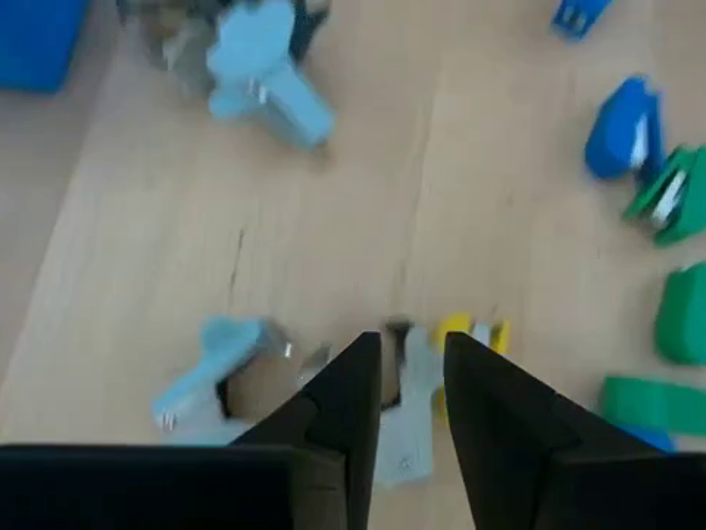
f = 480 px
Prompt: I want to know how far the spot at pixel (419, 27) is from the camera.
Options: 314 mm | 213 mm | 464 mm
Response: 213 mm

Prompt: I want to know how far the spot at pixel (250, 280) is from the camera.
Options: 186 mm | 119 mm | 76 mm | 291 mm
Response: 186 mm

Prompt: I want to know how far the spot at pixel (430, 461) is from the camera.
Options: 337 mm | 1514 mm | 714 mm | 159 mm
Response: 159 mm

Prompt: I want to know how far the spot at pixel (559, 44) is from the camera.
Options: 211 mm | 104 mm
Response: 211 mm

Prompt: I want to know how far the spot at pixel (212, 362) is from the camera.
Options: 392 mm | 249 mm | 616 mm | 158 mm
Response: 158 mm

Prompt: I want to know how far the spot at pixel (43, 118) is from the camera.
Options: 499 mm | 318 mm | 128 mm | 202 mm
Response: 202 mm

